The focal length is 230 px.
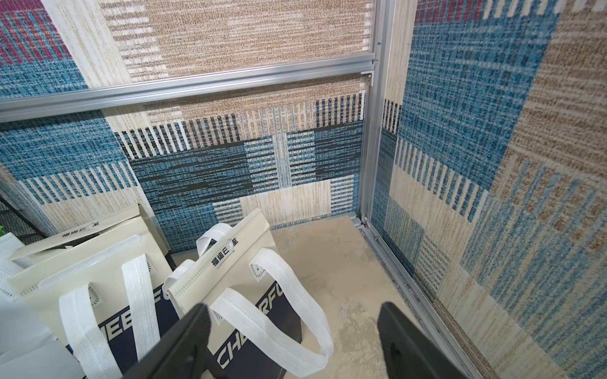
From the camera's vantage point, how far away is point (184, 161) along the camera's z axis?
0.52 metres

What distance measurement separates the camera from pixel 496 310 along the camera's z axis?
0.36 meters

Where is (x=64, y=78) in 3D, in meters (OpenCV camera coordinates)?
(-0.423, -0.184, 0.383)

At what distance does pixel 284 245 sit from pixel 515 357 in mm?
452

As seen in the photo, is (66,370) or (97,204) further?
(97,204)

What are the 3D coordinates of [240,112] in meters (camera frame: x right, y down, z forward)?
(-0.140, -0.158, 0.497)

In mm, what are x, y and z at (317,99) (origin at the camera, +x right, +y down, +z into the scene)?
(31, -192, 525)

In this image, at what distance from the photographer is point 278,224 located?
0.68 metres

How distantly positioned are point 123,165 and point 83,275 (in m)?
0.32

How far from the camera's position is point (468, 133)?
1.122 ft

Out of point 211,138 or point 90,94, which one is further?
point 211,138

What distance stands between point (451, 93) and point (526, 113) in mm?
106

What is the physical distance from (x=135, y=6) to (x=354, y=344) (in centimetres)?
65.2

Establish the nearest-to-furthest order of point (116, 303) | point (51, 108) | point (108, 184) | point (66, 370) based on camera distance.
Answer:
point (116, 303) < point (66, 370) < point (51, 108) < point (108, 184)

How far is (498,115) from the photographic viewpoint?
0.30 m

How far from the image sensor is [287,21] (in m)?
0.43

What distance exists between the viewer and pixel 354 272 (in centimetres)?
52.5

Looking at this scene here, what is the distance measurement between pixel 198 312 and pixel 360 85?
0.55 metres

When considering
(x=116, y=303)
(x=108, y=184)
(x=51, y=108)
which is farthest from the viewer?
(x=108, y=184)

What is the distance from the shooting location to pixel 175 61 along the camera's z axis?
16.36 inches

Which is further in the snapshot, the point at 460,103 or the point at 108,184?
the point at 108,184

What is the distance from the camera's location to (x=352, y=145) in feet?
2.00
